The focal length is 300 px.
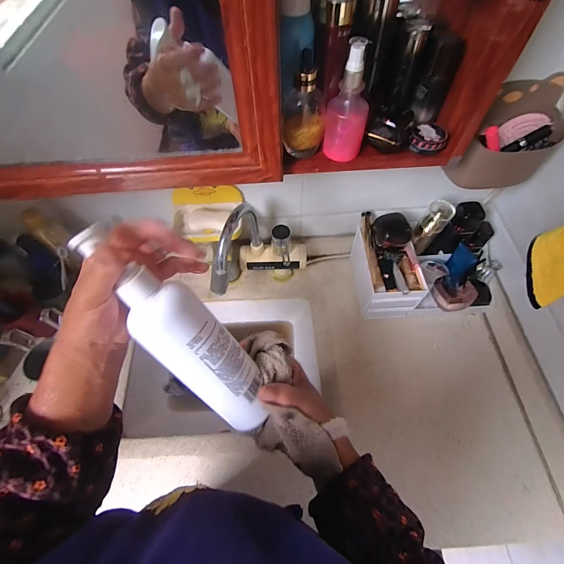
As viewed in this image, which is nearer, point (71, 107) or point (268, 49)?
point (268, 49)

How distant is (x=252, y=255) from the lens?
26.63 inches

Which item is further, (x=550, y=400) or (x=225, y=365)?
(x=550, y=400)

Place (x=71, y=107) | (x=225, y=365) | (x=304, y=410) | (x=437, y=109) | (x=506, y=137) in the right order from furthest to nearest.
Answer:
(x=71, y=107)
(x=506, y=137)
(x=437, y=109)
(x=304, y=410)
(x=225, y=365)

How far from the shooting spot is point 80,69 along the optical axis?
116.9 cm

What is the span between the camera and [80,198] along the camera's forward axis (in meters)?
0.607

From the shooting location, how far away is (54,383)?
269 mm

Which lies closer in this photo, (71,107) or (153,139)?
(71,107)

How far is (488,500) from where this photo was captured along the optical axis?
51.0cm

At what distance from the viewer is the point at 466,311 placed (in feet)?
2.280

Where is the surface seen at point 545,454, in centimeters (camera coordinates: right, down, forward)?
(46.8, 30.7, 54.0)

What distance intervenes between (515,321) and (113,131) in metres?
1.697

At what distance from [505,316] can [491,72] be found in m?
0.476

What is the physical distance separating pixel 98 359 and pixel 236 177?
0.912 ft

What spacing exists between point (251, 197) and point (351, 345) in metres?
0.376

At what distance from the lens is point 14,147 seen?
953 millimetres

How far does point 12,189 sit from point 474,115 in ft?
1.983

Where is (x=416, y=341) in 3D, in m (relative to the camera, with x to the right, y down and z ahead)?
(0.294, 0.130, 0.661)

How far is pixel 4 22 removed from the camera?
95.0cm

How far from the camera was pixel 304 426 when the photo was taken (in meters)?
0.348

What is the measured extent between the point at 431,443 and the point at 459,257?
0.377 meters

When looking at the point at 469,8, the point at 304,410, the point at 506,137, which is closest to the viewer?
the point at 304,410

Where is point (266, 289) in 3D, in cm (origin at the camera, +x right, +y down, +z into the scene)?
(-3.7, 1.9, 73.0)
